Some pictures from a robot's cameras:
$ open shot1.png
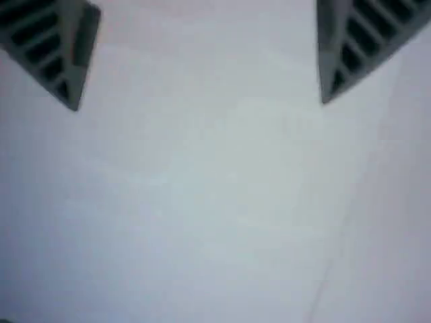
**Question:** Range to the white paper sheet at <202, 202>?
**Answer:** About 275 mm.

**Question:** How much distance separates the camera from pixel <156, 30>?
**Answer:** I'd estimate 311 mm.

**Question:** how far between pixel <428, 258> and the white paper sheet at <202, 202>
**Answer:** Approximately 206 mm.

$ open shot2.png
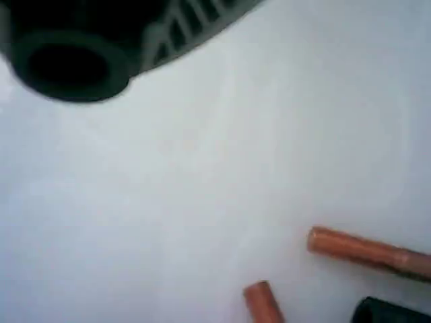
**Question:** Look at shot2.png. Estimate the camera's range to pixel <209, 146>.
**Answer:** The depth is 228 mm.

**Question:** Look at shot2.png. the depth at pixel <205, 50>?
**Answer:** 208 mm from the camera.

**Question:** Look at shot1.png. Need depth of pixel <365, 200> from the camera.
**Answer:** 282 mm, roughly.

